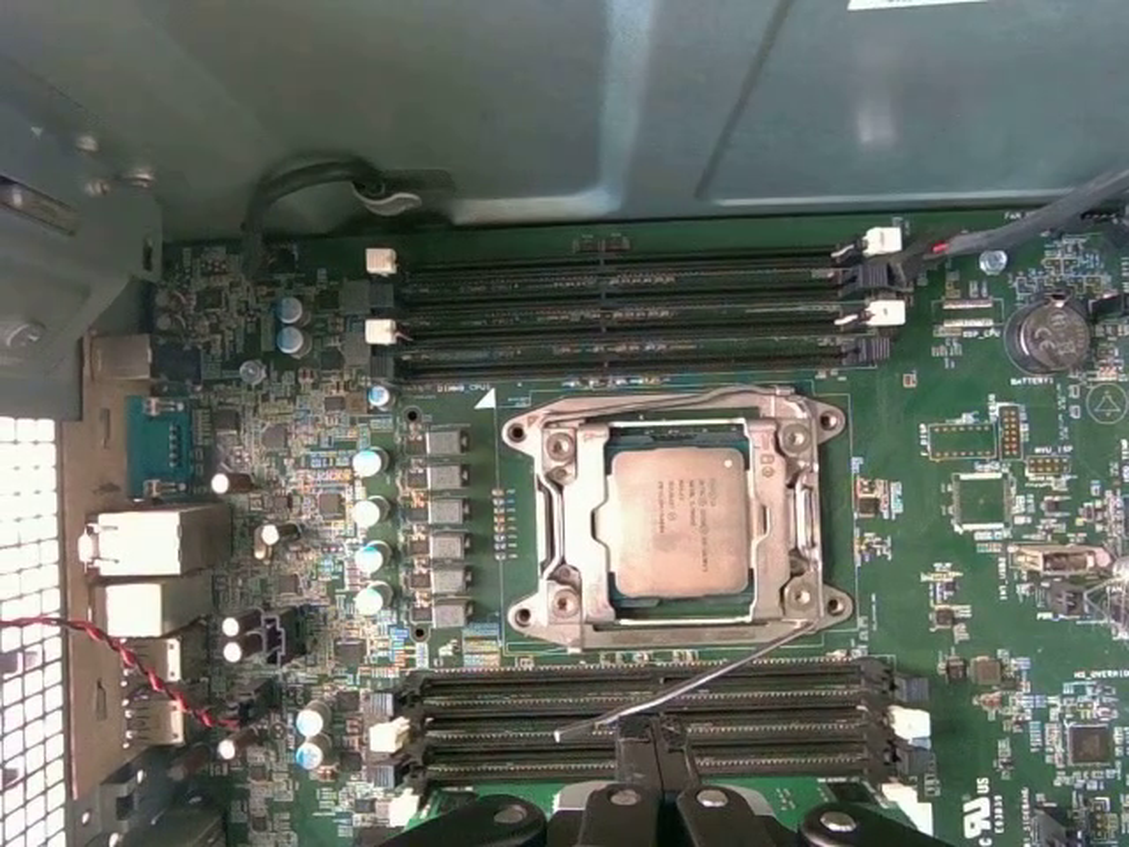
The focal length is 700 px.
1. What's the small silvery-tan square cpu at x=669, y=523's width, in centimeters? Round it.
4 centimeters
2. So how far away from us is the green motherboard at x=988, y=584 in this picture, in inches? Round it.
8 inches
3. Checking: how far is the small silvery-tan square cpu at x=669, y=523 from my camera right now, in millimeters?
203 millimeters
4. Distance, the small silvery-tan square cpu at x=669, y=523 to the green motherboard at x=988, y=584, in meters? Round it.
0.10 meters
